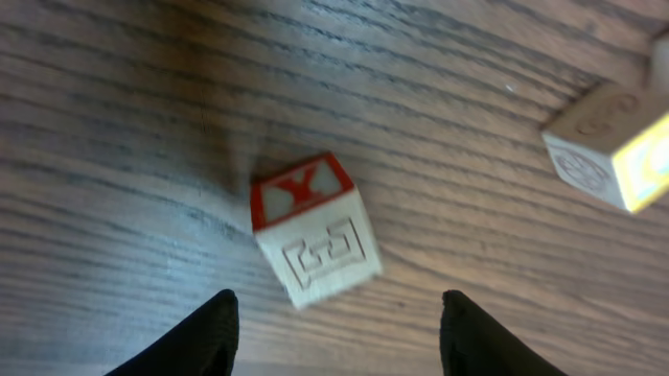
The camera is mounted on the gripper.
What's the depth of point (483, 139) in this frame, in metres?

0.13

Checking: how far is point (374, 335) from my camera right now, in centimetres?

16

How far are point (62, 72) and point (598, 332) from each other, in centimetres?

29

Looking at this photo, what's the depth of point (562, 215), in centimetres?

15

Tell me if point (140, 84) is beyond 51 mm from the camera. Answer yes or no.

yes

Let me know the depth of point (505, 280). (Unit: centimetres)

16

